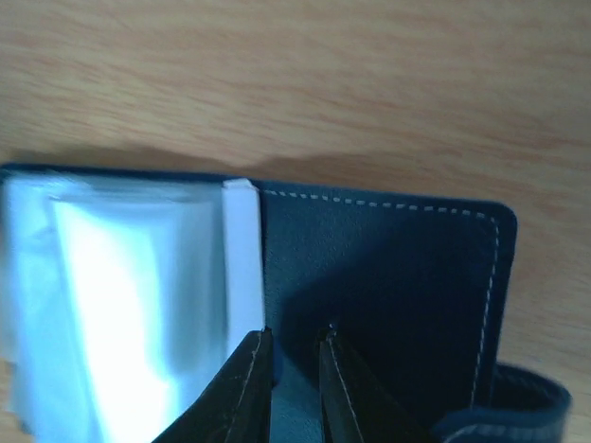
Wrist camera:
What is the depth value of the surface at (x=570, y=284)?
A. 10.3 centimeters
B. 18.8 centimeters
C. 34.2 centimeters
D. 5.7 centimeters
A.
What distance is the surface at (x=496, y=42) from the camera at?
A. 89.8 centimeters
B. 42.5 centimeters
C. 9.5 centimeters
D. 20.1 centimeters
C.
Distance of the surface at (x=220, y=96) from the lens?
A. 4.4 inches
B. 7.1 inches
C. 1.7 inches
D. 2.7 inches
A.
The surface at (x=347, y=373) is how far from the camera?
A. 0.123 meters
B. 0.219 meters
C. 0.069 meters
C.
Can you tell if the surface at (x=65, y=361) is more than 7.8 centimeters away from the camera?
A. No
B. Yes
B.
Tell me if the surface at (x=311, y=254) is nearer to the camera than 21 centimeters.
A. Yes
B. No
A.
